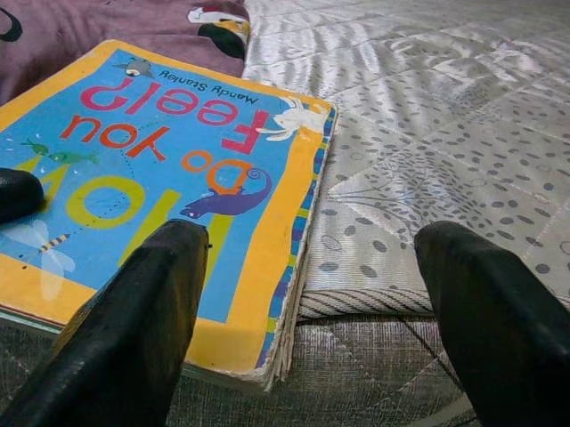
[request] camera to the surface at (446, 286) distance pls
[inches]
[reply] 3.4in.
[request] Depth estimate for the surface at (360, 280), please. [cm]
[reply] 15.6cm.
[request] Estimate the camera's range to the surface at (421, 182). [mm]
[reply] 221mm.
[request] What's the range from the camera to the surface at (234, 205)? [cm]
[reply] 16.9cm.
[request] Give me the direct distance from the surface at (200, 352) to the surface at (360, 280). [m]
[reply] 0.072m.
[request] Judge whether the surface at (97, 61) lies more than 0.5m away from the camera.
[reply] No.
